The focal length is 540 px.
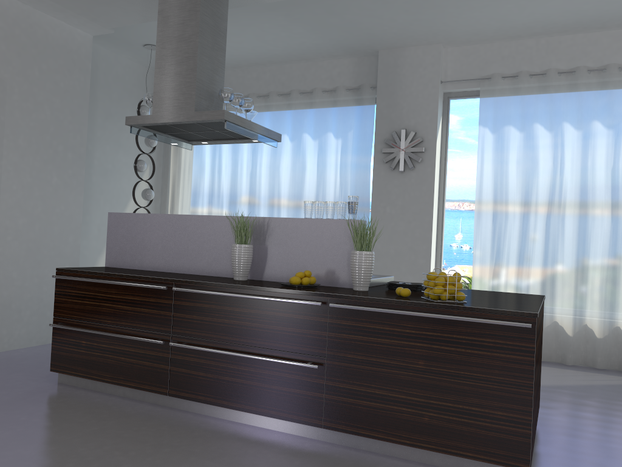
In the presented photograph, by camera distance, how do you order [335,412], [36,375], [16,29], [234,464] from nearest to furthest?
[234,464] → [335,412] → [36,375] → [16,29]

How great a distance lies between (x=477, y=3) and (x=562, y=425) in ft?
12.5

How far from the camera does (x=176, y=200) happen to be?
308 inches

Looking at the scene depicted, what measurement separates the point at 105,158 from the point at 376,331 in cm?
534

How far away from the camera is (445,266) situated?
6.36 m

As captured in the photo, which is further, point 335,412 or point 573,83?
point 573,83

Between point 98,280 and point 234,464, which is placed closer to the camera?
point 234,464

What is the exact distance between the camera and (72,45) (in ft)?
18.0

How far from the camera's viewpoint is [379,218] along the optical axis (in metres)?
6.43

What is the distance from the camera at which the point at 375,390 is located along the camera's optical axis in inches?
115

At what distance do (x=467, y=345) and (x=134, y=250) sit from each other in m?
2.73

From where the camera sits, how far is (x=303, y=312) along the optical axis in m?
3.12

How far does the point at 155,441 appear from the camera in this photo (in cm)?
296

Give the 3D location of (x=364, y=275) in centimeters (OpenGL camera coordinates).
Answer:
(33, -26, -330)

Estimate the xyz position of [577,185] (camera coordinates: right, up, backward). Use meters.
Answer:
(2.77, 0.50, -5.59)

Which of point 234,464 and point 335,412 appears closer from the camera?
point 234,464

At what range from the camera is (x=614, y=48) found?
5590mm

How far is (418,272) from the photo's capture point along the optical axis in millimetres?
6213

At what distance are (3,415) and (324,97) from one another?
503 cm

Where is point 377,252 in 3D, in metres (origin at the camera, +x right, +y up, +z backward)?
(0.79, -0.23, -6.43)

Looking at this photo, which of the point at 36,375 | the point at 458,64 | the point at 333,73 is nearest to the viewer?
the point at 36,375

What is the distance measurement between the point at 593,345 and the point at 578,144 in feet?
6.79

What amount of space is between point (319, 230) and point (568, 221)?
3.34 m
